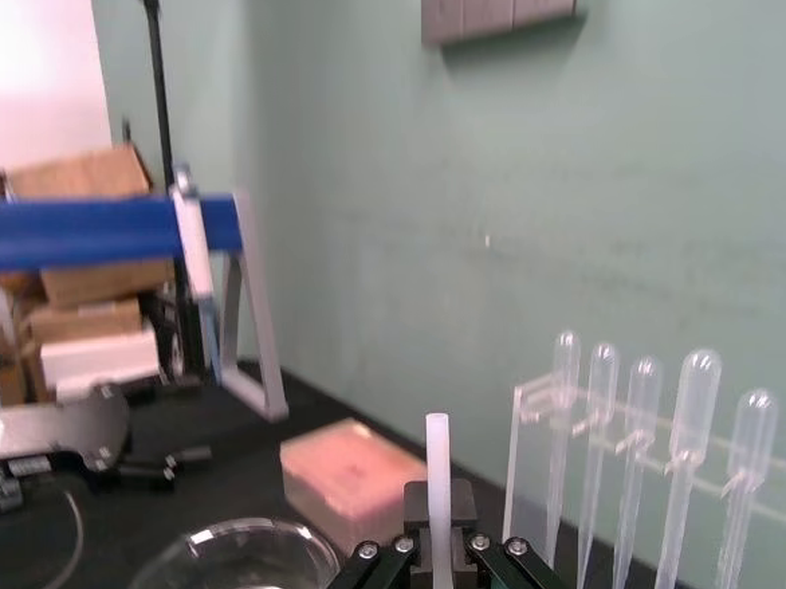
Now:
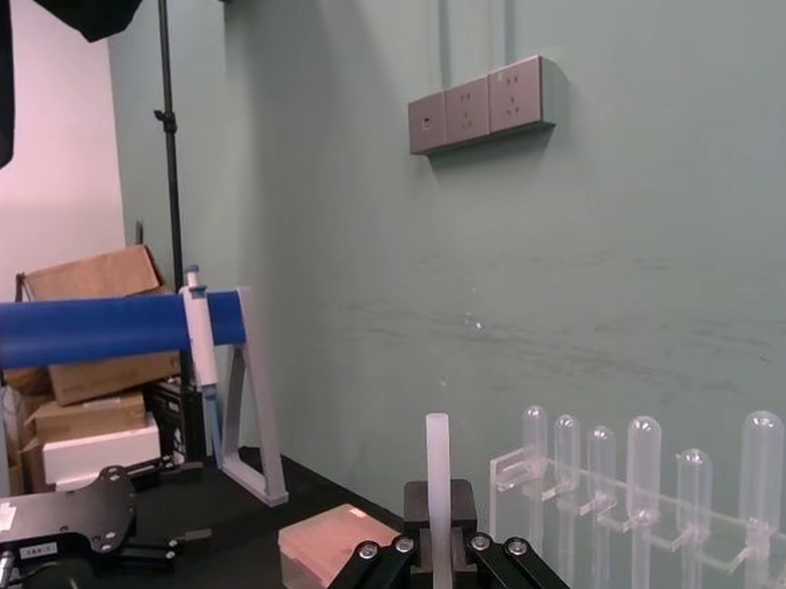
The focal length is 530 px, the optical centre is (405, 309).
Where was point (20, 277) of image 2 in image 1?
[1, 175]
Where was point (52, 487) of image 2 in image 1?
[52, 393]
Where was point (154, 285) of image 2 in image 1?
[144, 186]
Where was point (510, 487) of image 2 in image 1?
[535, 419]
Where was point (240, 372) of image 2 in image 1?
[237, 282]
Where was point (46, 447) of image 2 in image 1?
[43, 352]
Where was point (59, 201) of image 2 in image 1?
[37, 94]
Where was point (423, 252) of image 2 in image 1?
[431, 159]
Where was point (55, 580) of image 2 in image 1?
[52, 492]
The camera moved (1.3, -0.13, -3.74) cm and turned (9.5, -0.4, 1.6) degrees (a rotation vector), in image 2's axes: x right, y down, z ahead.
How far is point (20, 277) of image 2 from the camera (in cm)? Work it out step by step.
Match in image 1: (1, 175)
Lens distortion: small
Without the rotation = (1, 175) rotated by (-9.5, 0.4, -1.6) degrees = (15, 277)
Disparity in x = 15 - 20 = -5 px, too small to triangulate
Depth ≈ 158.7 cm
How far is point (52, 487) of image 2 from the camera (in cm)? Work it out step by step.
Match in image 1: (52, 393)
Lens distortion: small
Without the rotation = (52, 393) rotated by (-9.5, 0.4, -1.6) degrees = (46, 496)
Disparity in y = 496 - 487 = 9 px, too small to triangulate
Depth ≈ 148.6 cm
